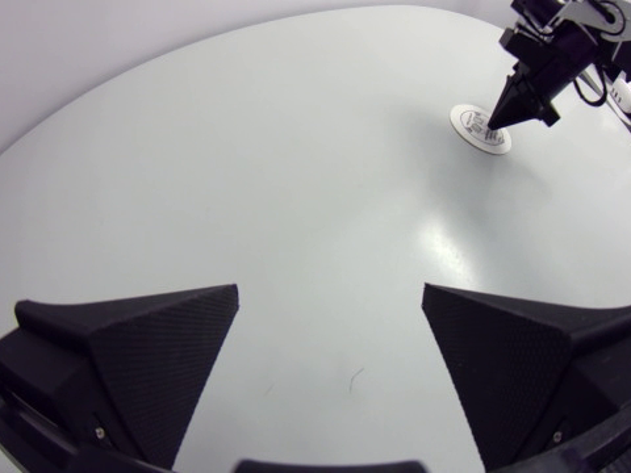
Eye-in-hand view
how far past the spot at pixel (471, 312) is the spot at pixel (551, 42), depth-wise
Give it in mm. Answer in JSON.
Answer: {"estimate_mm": 127}
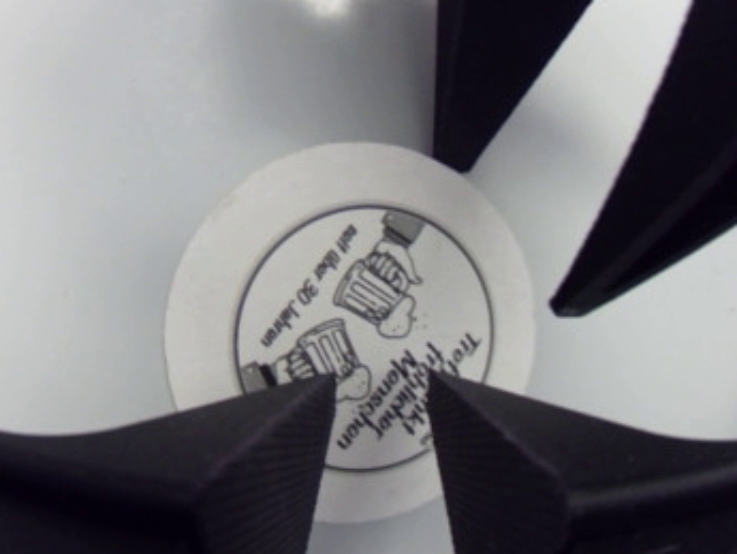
how far past the spot at pixel (650, 214) is the spot at pixel (144, 108), depth-wise
Give it in mm. Answer in JSON.
Answer: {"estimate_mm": 43}
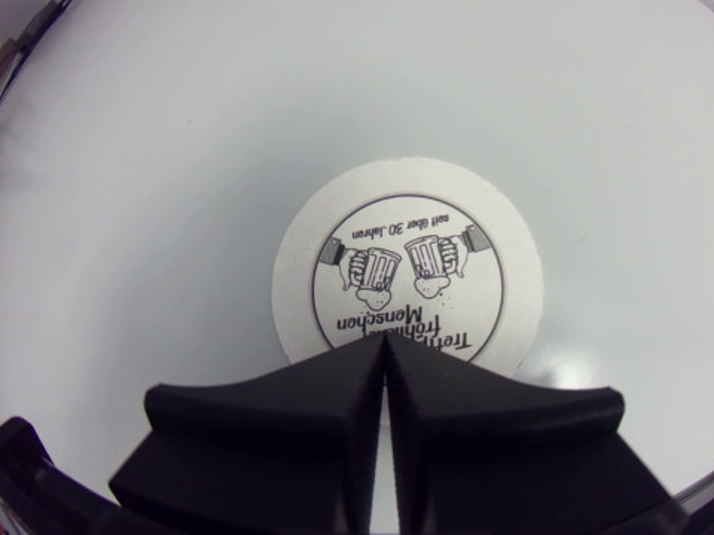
how far past the spot at pixel (253, 265) is the spot at pixel (112, 155), depth-wise
Give it in mm. Answer in JSON.
Answer: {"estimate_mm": 36}
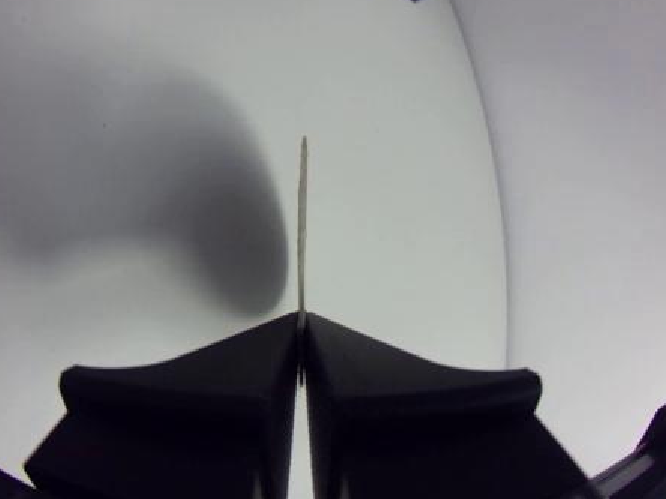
how far past the spot at pixel (150, 63) is the spot at pixel (530, 342), depth-wise
Give it in mm. Answer in JSON.
Answer: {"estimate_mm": 475}
